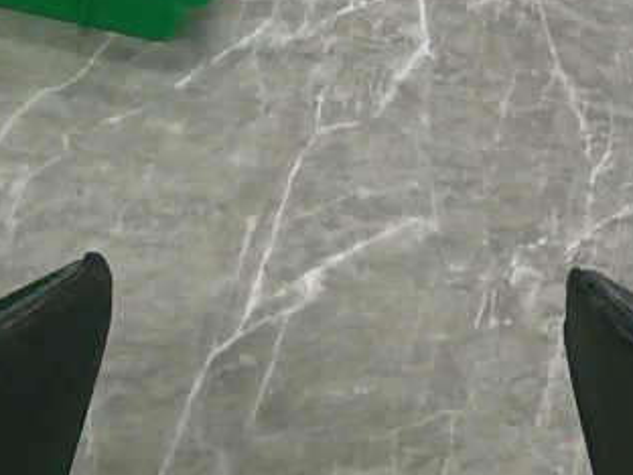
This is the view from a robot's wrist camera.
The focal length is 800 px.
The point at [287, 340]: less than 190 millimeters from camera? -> no
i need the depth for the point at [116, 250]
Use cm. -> 39.0 centimeters
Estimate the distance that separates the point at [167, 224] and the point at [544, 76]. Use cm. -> 30.1 centimeters
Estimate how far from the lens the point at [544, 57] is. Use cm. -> 56.3 centimeters
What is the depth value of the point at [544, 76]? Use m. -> 0.554 meters
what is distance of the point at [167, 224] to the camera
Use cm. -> 40.5 centimeters
